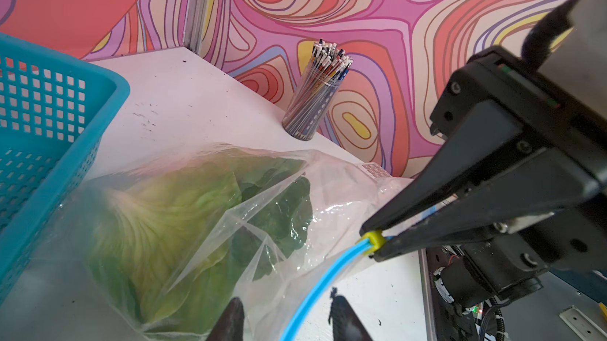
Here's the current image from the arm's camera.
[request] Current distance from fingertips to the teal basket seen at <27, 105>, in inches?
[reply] 14.7 inches
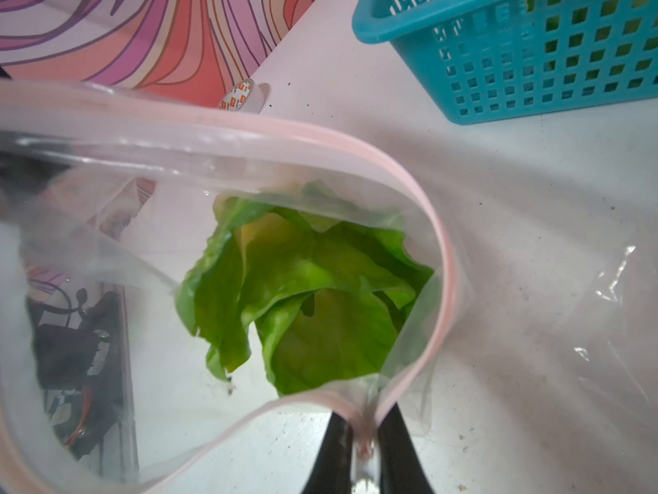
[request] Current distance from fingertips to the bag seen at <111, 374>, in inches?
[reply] 14.7 inches
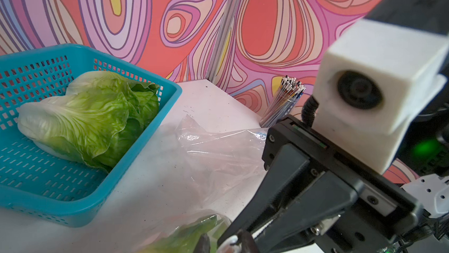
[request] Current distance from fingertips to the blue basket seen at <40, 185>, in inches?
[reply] 13.0 inches
